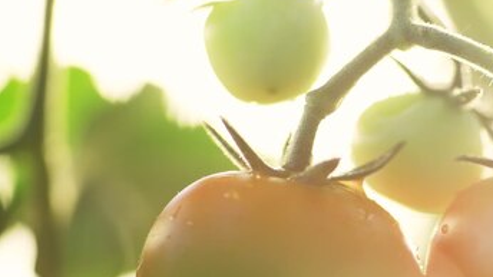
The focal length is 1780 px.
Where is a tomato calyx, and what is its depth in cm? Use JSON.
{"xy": [303, 177], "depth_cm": 39.8}
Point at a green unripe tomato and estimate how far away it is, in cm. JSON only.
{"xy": [420, 149], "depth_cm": 44.7}
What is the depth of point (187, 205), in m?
0.390
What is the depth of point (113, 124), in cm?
54.3
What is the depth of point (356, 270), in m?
0.387
